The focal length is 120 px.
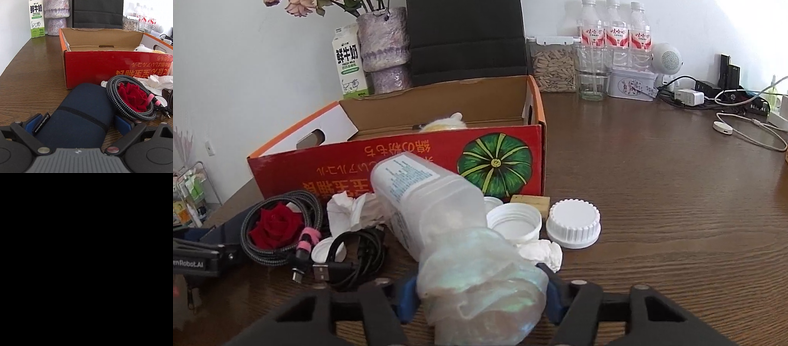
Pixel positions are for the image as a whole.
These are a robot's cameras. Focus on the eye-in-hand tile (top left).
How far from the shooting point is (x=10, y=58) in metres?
0.66

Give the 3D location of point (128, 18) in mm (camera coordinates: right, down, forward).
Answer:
(233, -362, 530)

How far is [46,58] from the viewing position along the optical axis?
1.047 ft

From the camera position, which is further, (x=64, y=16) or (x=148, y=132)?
(x=64, y=16)

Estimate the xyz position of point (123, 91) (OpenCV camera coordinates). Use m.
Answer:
(0.051, 0.007, 0.158)

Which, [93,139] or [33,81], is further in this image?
[33,81]

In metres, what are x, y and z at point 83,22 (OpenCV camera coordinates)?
(-0.010, -0.313, 0.519)

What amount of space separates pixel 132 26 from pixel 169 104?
0.56 m

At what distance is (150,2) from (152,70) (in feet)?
2.34

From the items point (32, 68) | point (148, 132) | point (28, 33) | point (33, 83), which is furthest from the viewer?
point (28, 33)

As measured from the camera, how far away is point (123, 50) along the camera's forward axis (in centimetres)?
39.7

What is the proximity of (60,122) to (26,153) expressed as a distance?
6.9 centimetres

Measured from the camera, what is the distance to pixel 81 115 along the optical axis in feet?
0.42

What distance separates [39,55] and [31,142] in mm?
323

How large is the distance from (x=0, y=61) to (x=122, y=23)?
807 mm

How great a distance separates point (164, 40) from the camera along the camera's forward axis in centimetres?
62.7

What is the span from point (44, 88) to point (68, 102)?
0.284ft

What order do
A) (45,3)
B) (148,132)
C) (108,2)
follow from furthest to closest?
(108,2), (45,3), (148,132)

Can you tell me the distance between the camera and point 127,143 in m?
0.07

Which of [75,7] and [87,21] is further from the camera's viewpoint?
[87,21]

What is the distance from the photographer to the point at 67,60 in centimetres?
16.8

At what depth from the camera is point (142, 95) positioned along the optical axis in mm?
163

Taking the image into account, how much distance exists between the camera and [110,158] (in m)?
0.05
